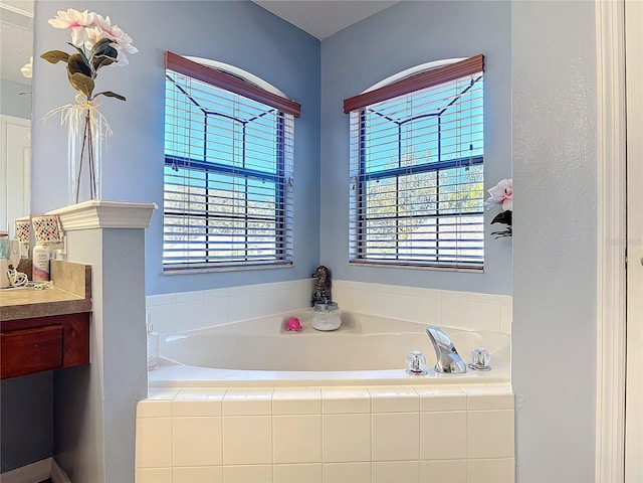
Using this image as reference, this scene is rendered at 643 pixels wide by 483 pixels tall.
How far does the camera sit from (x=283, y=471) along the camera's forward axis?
4.08 ft

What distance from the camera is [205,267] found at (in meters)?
2.25

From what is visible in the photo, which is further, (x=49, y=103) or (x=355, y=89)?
(x=355, y=89)

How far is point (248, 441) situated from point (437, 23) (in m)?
2.46

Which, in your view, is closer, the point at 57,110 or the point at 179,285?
the point at 57,110

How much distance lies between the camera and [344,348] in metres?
2.36

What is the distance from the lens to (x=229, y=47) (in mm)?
2375

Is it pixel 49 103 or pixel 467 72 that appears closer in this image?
pixel 49 103

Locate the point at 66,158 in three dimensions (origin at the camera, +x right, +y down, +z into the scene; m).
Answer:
(-1.17, -0.38, 1.76)

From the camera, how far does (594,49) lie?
111cm

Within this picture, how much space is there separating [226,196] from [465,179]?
1448 millimetres

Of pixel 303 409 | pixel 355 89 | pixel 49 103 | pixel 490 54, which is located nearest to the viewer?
pixel 303 409

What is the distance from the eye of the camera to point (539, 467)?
3.96ft

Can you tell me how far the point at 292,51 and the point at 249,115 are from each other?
637 millimetres

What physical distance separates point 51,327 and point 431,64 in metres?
2.37

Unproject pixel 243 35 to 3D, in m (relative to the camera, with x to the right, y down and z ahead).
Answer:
(-0.50, -1.32, 2.45)

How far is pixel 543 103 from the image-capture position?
3.95 ft

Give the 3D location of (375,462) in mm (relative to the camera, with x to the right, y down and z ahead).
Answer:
(177, 726, 1254)

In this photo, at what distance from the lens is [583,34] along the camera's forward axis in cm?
113

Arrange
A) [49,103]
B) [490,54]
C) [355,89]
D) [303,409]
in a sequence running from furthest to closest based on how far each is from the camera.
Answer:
[355,89] → [490,54] → [49,103] → [303,409]

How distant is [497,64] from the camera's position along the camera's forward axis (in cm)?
209

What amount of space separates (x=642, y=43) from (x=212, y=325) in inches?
87.2

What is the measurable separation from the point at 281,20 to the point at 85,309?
7.63 ft
